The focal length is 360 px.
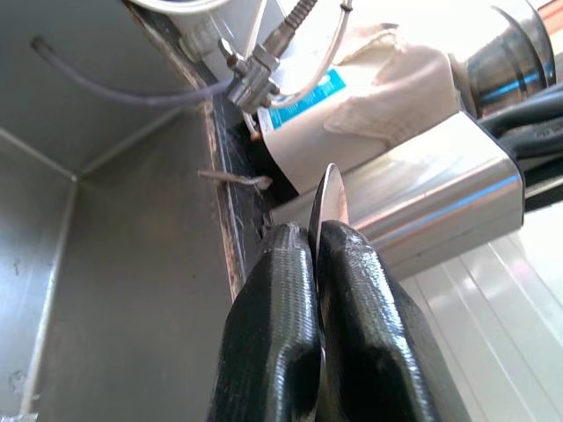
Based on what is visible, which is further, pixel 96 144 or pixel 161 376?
pixel 96 144

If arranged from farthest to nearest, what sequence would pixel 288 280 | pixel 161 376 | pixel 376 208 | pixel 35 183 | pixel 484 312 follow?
pixel 484 312
pixel 35 183
pixel 376 208
pixel 161 376
pixel 288 280

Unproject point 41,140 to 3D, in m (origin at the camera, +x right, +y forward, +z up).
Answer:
(-0.298, 0.431, 0.085)

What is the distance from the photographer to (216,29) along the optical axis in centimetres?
41.7

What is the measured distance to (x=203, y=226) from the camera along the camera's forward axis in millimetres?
316

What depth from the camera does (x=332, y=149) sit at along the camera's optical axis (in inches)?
16.43

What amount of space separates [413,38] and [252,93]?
0.697 feet

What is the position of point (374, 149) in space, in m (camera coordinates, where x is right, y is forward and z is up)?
(0.108, 0.415, 0.070)

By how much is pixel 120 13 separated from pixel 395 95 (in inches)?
11.89

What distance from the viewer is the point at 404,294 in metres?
0.065

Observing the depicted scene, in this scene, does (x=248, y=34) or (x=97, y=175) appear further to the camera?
(x=97, y=175)

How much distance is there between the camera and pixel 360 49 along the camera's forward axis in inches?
16.64

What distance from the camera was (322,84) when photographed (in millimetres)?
433

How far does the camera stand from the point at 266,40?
0.283 metres

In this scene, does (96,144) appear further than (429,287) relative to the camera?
No

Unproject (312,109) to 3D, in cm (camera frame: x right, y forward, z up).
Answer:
(3.6, 42.1, 12.0)

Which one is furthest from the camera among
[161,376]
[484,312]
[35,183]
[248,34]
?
[484,312]

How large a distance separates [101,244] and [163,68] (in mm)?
211

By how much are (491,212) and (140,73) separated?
0.398 m

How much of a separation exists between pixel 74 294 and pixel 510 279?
1.980ft

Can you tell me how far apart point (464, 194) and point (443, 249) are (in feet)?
0.212

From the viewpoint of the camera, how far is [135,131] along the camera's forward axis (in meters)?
0.447

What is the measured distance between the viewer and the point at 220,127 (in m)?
0.403
